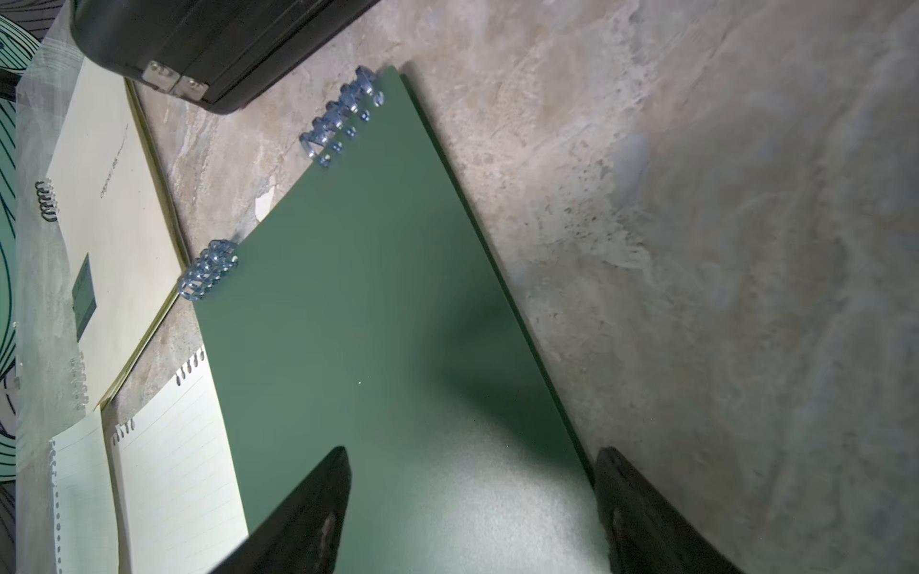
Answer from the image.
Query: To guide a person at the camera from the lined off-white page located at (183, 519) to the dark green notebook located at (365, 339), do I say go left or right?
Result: right
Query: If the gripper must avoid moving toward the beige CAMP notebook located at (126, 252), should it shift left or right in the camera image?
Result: right
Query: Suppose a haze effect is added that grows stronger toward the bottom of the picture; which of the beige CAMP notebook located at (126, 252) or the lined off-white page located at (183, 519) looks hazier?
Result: the lined off-white page
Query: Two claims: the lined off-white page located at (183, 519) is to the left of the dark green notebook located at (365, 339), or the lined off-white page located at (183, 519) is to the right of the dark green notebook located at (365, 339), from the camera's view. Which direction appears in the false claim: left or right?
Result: right
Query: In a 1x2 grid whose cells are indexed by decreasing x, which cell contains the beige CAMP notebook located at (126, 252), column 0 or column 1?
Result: column 1
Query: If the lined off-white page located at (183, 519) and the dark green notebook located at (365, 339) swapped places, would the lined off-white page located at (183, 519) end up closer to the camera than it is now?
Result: yes
